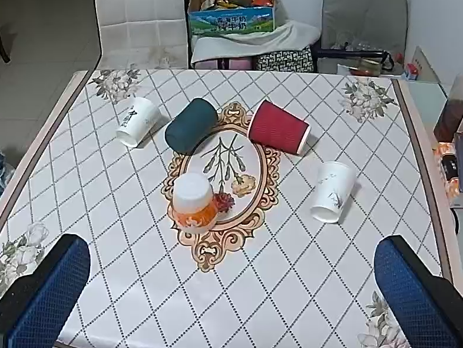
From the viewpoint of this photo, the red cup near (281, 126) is 70.5cm away.
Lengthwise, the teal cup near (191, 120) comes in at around 12.6cm.
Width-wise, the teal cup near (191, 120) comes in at 7.5cm.
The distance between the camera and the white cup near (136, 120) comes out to 75.7cm.
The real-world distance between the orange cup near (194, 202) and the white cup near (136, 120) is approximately 26.5cm.
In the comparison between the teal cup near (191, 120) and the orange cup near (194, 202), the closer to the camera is the orange cup.
